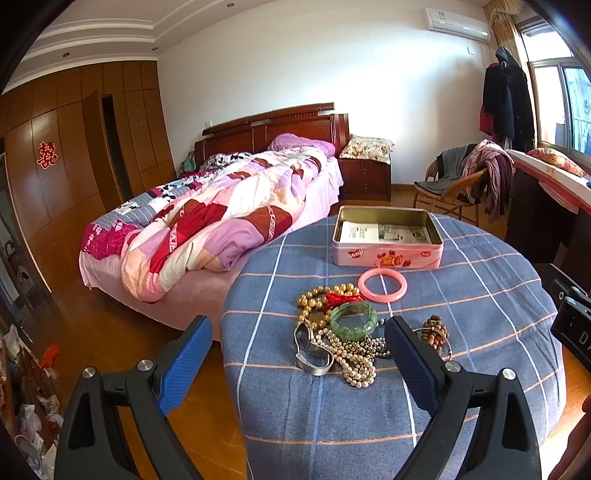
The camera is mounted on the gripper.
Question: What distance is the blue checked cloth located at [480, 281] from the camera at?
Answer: About 29.2 centimeters

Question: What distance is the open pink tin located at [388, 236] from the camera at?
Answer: About 44.9 centimeters

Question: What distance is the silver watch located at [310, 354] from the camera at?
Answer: About 24.8 centimeters

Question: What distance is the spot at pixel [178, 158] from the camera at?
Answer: About 299.8 centimeters

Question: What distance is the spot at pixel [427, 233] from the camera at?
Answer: About 43.0 centimeters

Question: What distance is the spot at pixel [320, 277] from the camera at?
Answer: About 37.5 centimeters

